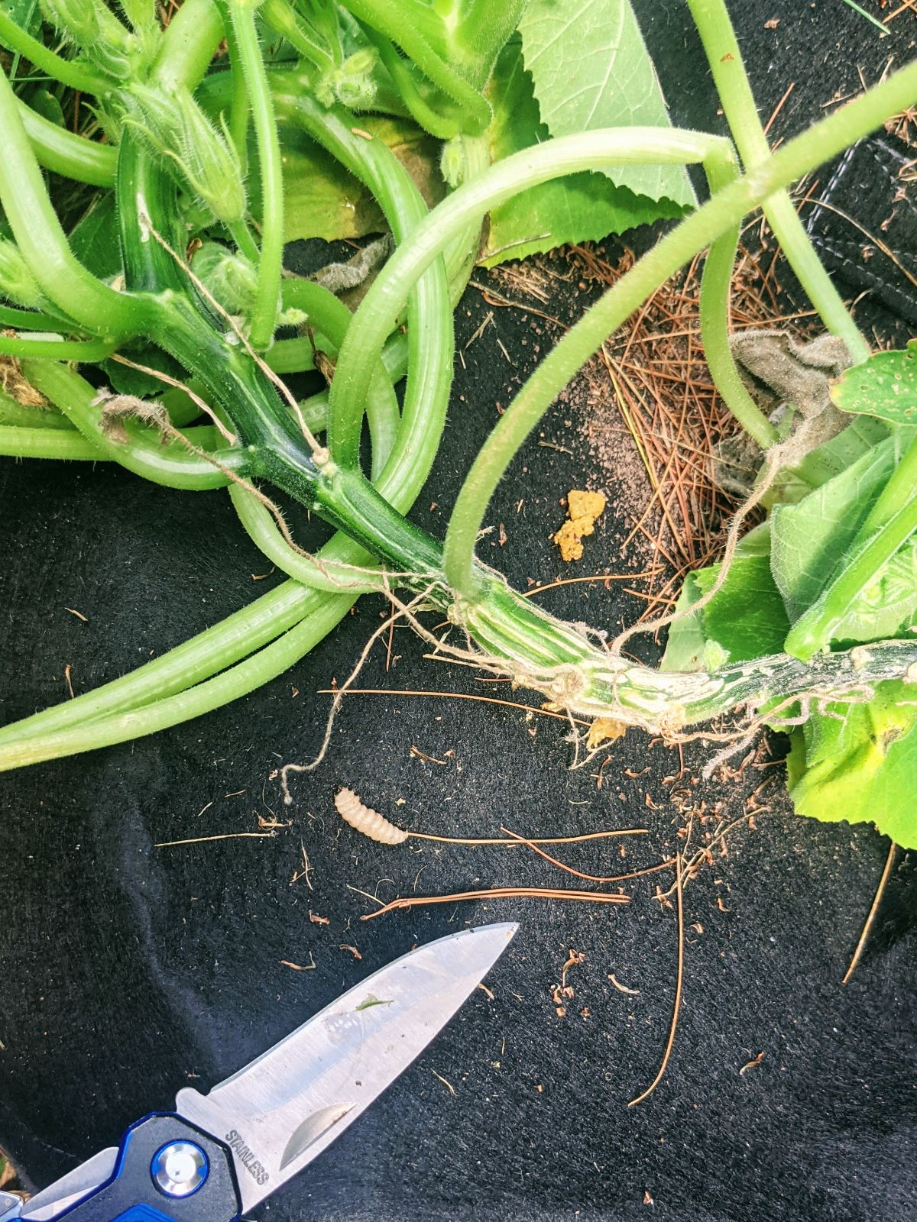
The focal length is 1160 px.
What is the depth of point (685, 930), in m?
0.332
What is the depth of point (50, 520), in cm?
31.2
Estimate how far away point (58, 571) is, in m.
0.314
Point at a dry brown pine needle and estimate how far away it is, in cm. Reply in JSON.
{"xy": [499, 895], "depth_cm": 32.5}
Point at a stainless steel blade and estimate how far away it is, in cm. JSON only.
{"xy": [339, 1061], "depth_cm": 30.1}
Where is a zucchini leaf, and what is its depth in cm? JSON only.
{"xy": [559, 195], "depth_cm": 29.9}
